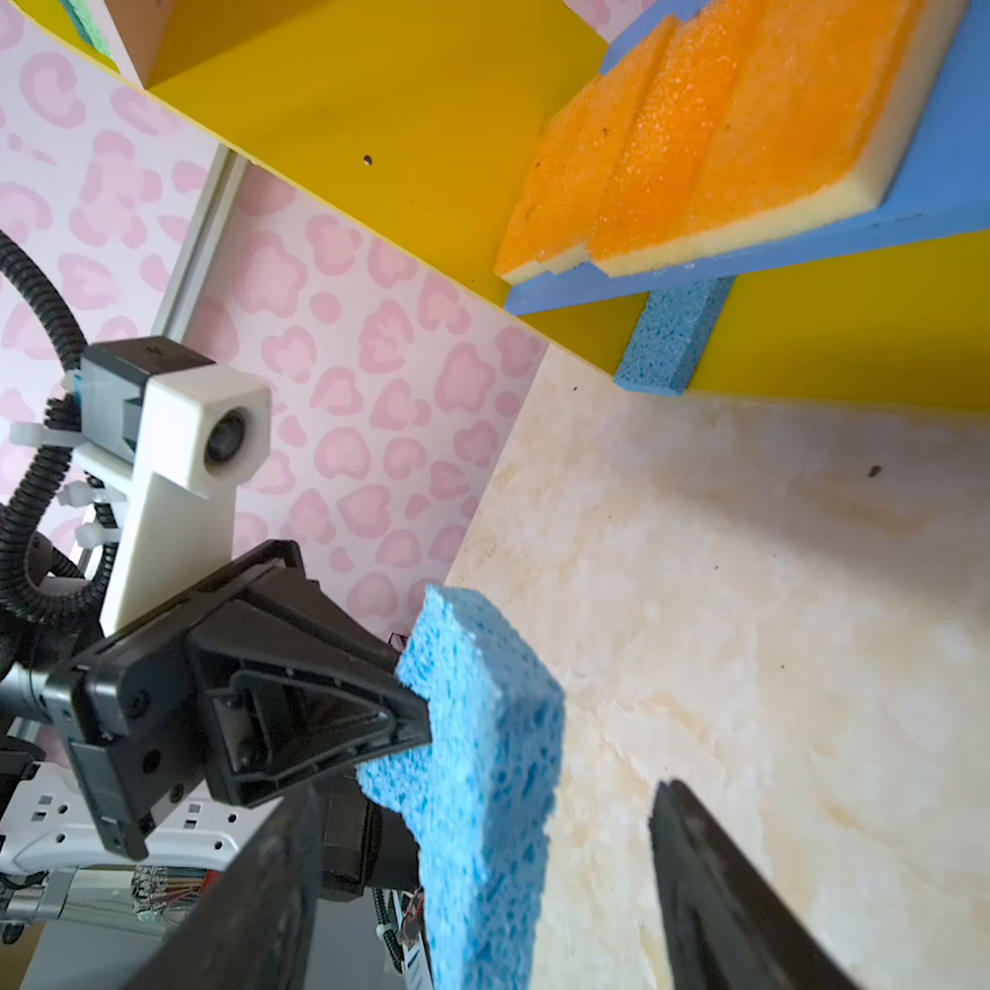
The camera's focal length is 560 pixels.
Which side of the gripper, from the camera's view, would an incorrect description put the blue sponge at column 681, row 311 on, right or left?
a) left
b) right
Answer: a
Suppose a robot drags the blue sponge a little to the left. Relative to the image, is that toward the centre or away from the centre?
a) toward the centre
b) away from the centre
Answer: a
